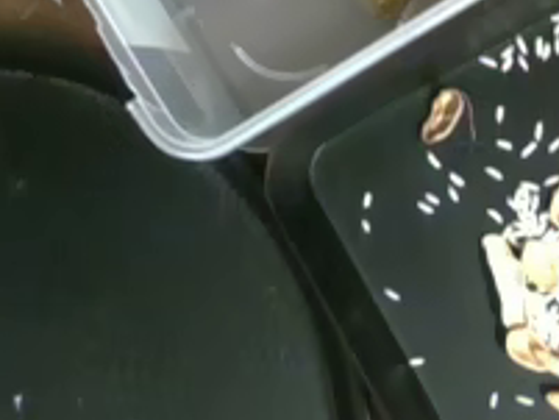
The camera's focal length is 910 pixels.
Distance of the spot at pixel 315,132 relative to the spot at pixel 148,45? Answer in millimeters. 85 mm
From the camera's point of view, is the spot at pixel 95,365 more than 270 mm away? yes
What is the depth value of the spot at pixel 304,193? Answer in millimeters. 371 mm
